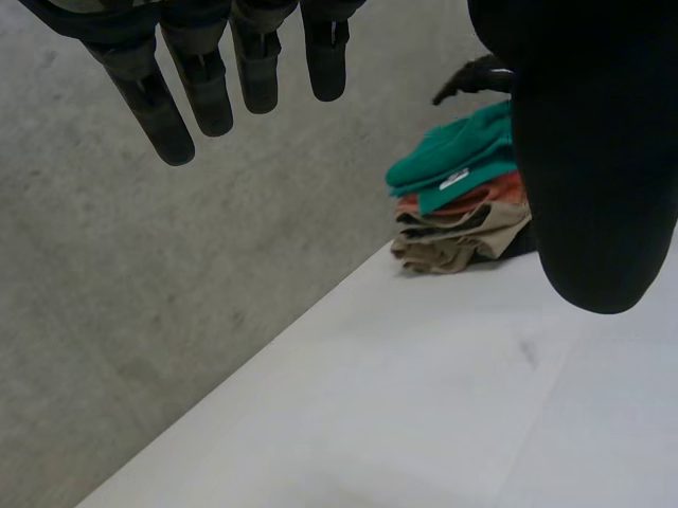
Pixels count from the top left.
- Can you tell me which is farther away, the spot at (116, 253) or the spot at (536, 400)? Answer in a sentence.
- That's the spot at (116, 253).
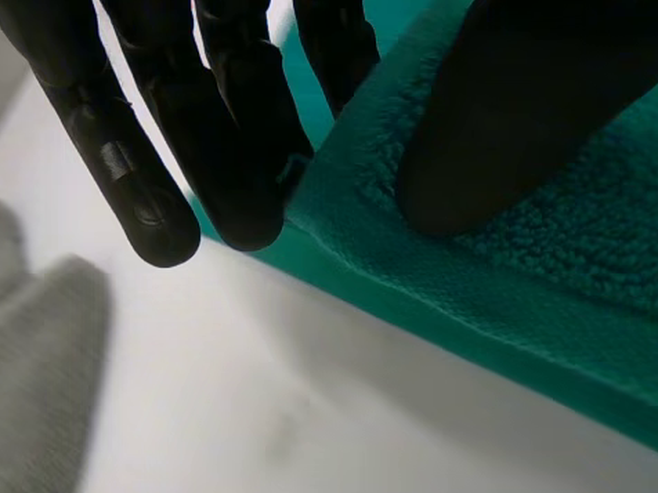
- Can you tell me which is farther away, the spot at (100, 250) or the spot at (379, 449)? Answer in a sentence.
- That's the spot at (100, 250).
